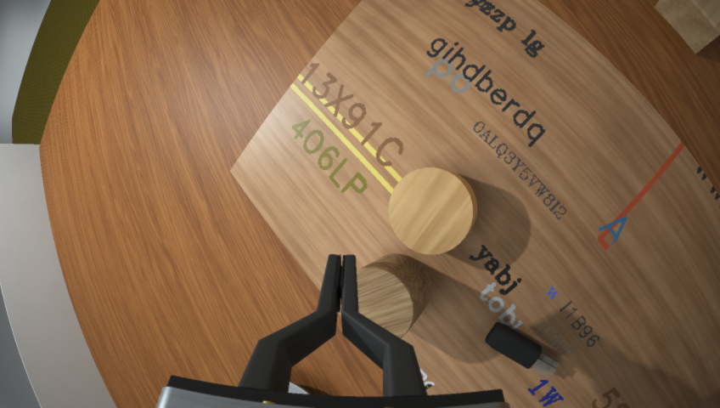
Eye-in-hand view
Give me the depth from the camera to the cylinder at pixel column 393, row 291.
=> Around 0.17 meters.
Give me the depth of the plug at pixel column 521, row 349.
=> Around 0.17 meters.
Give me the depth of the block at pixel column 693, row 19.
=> Around 0.11 meters.
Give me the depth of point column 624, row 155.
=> Around 0.15 meters.
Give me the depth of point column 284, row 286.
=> Around 0.25 meters.
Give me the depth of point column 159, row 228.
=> Around 0.32 meters.
